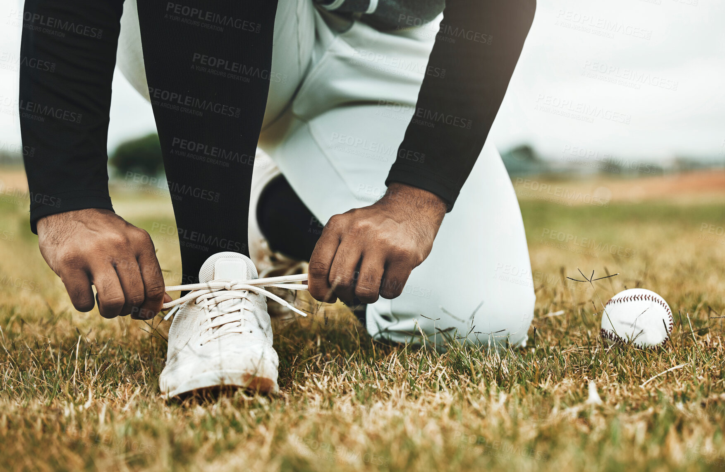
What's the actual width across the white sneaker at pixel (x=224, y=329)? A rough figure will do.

~114 mm

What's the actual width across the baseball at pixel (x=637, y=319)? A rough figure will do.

~78 mm

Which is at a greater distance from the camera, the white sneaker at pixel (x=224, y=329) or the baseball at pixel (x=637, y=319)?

the baseball

